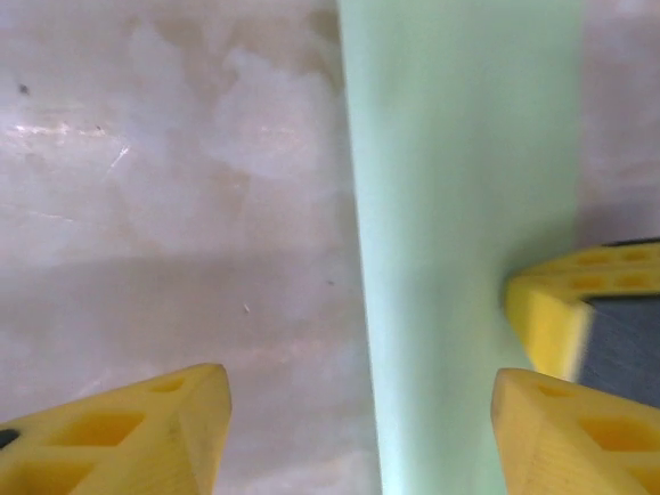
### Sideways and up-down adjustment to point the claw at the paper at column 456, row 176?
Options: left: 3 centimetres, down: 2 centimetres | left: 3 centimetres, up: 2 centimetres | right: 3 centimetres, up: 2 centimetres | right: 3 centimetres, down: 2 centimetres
right: 3 centimetres, up: 2 centimetres

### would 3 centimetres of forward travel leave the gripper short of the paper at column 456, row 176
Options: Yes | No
Yes

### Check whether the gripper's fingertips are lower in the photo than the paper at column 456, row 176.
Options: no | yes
yes

